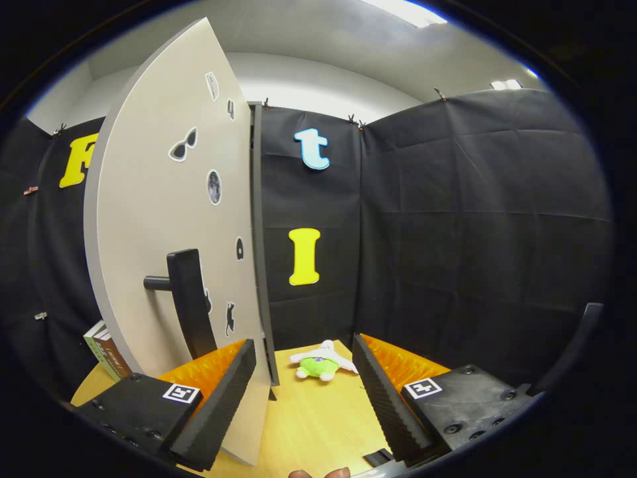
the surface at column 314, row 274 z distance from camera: 1207 millimetres
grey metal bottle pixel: no grey metal bottle visible
